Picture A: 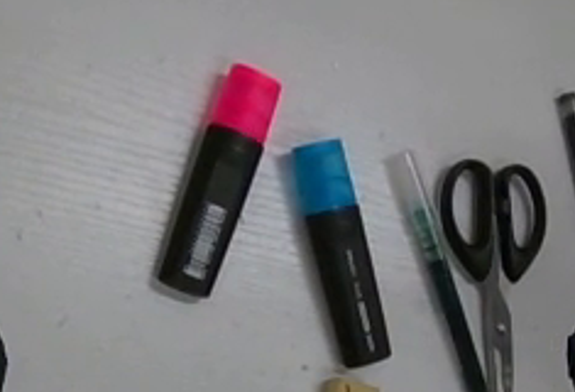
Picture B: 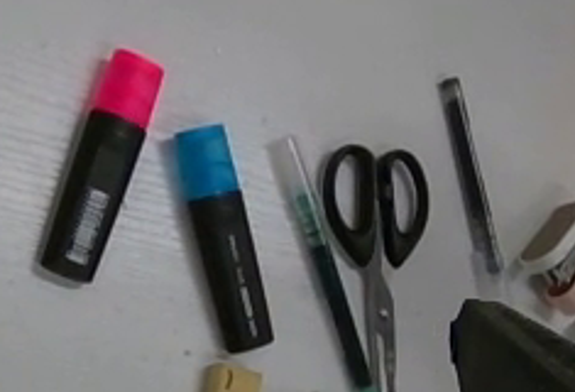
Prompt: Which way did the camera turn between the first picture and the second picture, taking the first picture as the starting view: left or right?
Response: right

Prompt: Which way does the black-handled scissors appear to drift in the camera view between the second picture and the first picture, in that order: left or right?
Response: right

